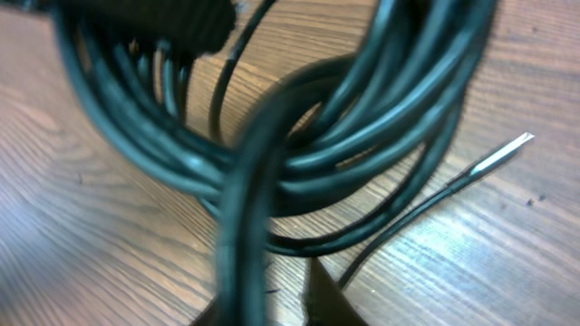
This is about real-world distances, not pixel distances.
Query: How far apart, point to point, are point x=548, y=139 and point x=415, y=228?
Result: roughly 4.5 inches
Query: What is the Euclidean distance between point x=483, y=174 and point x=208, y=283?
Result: It's about 8.7 inches.
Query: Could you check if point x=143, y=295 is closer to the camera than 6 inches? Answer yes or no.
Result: no
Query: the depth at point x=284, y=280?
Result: About 8.6 inches.
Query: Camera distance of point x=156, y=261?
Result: Looks like 9.8 inches.
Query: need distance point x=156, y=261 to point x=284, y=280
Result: The distance is about 4.5 inches.
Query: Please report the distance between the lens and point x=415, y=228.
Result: Estimated at 8.2 inches.
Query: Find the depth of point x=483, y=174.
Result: Roughly 8.3 inches from the viewpoint.
